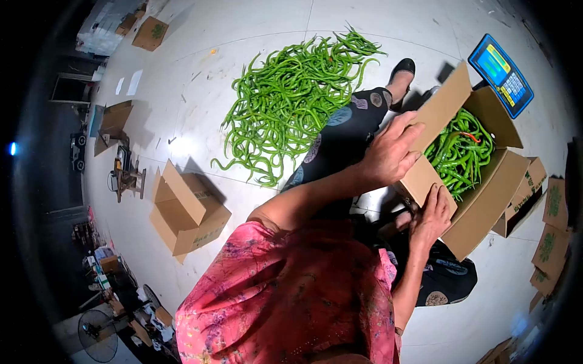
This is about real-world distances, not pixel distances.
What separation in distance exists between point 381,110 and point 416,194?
232 millimetres

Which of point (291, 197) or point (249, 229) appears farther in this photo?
point (291, 197)

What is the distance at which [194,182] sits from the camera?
0.895 meters

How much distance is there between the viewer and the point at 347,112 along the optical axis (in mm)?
338

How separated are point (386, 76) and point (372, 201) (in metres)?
0.553

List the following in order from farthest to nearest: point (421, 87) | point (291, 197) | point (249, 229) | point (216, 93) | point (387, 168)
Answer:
point (216, 93) → point (421, 87) → point (291, 197) → point (249, 229) → point (387, 168)

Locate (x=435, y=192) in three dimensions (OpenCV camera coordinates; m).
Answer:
(0.321, 0.020, 0.347)

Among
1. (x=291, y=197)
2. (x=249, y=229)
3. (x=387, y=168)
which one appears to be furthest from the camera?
(x=291, y=197)

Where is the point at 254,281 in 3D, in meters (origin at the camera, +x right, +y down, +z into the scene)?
(-0.056, 0.129, 0.219)

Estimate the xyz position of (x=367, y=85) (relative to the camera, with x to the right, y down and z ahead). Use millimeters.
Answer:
(297, -417, 671)

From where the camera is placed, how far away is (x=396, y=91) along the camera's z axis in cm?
55.0

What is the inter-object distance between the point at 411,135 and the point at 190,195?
760mm

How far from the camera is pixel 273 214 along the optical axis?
33.6 cm

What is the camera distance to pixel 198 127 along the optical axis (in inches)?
37.10

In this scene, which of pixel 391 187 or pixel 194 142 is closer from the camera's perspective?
pixel 391 187

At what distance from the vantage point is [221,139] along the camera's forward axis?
88.7 cm

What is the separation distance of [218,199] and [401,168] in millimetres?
865

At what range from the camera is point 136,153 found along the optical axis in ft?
3.980

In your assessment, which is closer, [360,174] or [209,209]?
[360,174]

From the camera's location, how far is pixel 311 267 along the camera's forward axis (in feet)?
0.870

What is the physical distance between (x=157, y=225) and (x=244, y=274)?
899 millimetres

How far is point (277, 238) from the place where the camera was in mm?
317

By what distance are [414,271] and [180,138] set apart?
1294 mm
